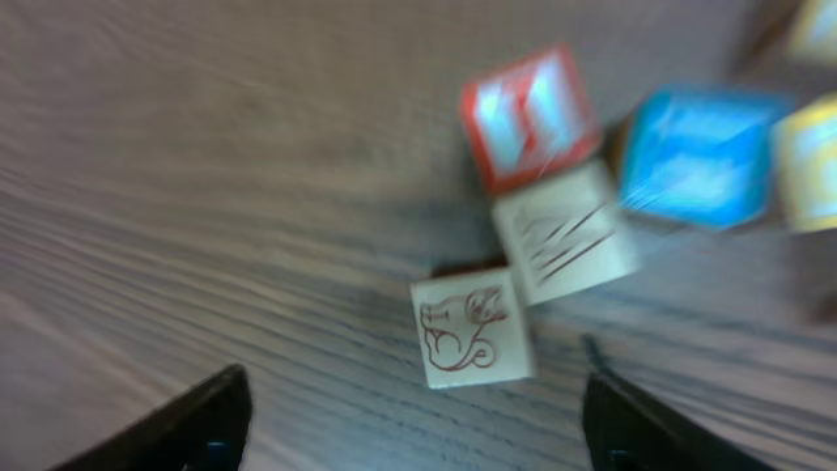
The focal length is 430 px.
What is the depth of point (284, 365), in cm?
16.6
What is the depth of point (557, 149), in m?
0.115
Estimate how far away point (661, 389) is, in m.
0.136
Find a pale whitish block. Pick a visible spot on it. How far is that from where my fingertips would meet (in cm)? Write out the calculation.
Where the fingertips would meet: pixel (413, 389), depth ≈ 9.5 cm
Pale whitish block: pixel (466, 305), depth ≈ 12.0 cm
Ahead = object depth - fingertip depth = 12.0 - 9.5 = 2.5 cm
Right of the fingertips ≈ 1.5 cm
Down from the fingertips ≈ -1.5 cm
Total distance = √(ahead² + right² + down²) = √(2.5² + 1.5² + (-1.5)²) = 3.3 cm
